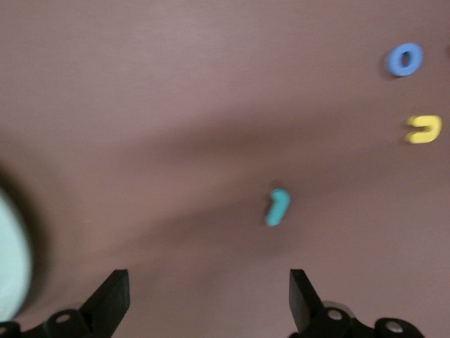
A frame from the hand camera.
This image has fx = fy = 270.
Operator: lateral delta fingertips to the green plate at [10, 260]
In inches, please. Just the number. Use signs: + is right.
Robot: -6.9
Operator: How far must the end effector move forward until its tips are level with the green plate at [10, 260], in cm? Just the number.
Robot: 6.5
